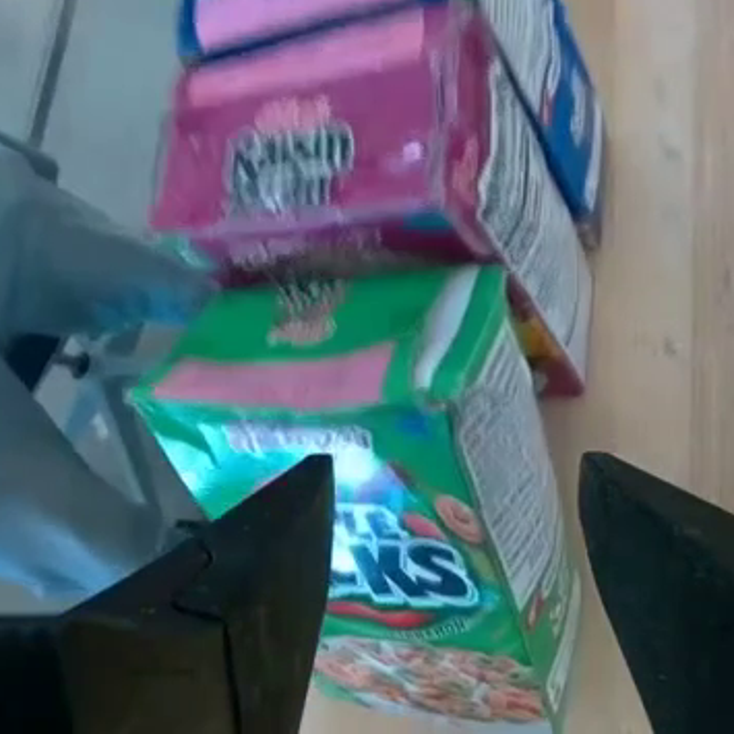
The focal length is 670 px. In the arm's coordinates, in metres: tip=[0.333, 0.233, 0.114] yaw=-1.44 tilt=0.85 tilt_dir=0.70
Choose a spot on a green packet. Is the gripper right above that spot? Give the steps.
Green packet: at (369, 505)
Spot straight below the gripper: (486, 487)
Offset right in the picture ≈ -0.023 m
Offset up in the picture ≈ -0.002 m
Picture right, in the arm's axes = (cos(yaw), sin(yaw)) = (cos(-1.44), sin(-1.44)) = (0.130, -0.991)
Picture up, in the arm's axes = (-sin(yaw), cos(yaw)) = (0.991, 0.130)
Move = offset right × picture right + offset up × picture up = -0.023 × (0.130, -0.991) + (-0.002) × (0.991, 0.130) = (-0.005, 0.023) m
Goal = tip + move = (0.333, 0.233) + (-0.005, 0.023) = (0.328, 0.256) m
Length of the move = √((-0.005)² + 0.023²) = 0.024 m
Lined up (within 0.02 m)? 0.024 ≥ 0.02, so no
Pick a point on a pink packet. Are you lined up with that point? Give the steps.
Pink packet: at (325, 158)
Spot straight below the gripper: (486, 487)
Offset right in the picture ≈ -0.017 m
Offset up in the picture ≈ 0.059 m
Picture right, in the arm's axes = (cos(yaw), sin(yaw)) = (cos(-1.44), sin(-1.44)) = (0.130, -0.991)
Picture up, in the arm's axes = (-sin(yaw), cos(yaw)) = (0.991, 0.130)
Move = offset right × picture right + offset up × picture up = -0.017 × (0.130, -0.991) + 0.059 × (0.991, 0.130) = (0.056, 0.025) m
Goal = tip + move = (0.333, 0.233) + (0.056, 0.025) = (0.389, 0.258) m
Length of the move = √(0.056² + 0.025²) = 0.061 m
Lined up (within 0.02 m)? 0.061 ≥ 0.02, so no
